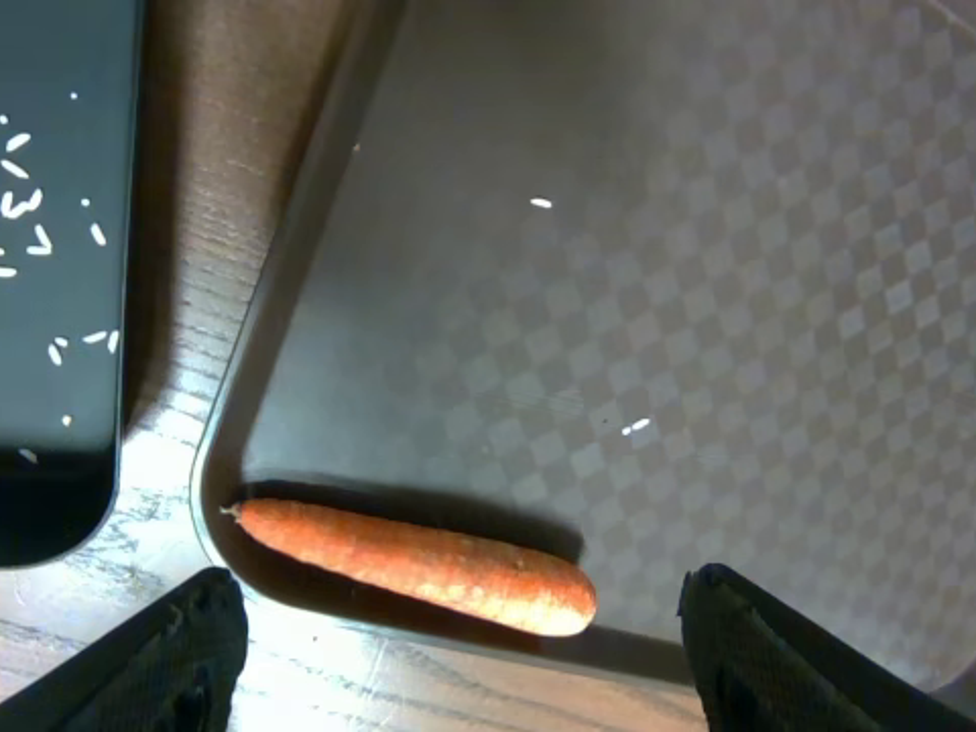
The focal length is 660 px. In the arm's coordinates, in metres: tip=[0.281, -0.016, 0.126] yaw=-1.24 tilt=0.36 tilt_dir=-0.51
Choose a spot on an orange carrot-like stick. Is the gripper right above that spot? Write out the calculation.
Orange carrot-like stick: pixel (497, 580)
Going straight down, the gripper lands at: (346, 383)
Offset right in the image ≈ 0.047 m
Offset up in the image ≈ -0.066 m
Image right, in the arm's axes = (cos(yaw), sin(yaw)) = (cos(-1.24), sin(-1.24)) = (0.325, -0.946)
Image up, in the arm's axes = (-sin(yaw), cos(yaw)) = (0.946, 0.325)
Move = offset right · image right + offset up · image up = 0.047 · (0.325, -0.946) + (-0.066) · (0.946, 0.325) = (-0.047, -0.066) m
New position = tip + move = (0.281, -0.016) + (-0.047, -0.066) = (0.234, -0.082) m
Length of the move = √((-0.047)² + (-0.066)²) = 0.081 m
Lined up (within 0.02 m)? 0.081 ≥ 0.02, so no
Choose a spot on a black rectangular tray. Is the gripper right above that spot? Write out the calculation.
Black rectangular tray: pixel (672, 328)
Going straight down, the gripper lands at: (346, 383)
Offset right in the image ≈ 0.121 m
Offset up in the image ≈ 0.016 m
Image right, in the arm's axes = (cos(yaw), sin(yaw)) = (cos(-1.24), sin(-1.24)) = (0.325, -0.946)
Image up, in the arm's axes = (-sin(yaw), cos(yaw)) = (0.946, 0.325)
Move = offset right · image right + offset up · image up = 0.121 · (0.325, -0.946) + 0.016 · (0.946, 0.325) = (0.054, -0.109) m
New position = tip + move = (0.281, -0.016) + (0.054, -0.109) = (0.335, -0.125) m
Length of the move = √(0.054² + (-0.109)²) = 0.122 m
Lined up (within 0.02 m)? 0.122 ≥ 0.02, so no
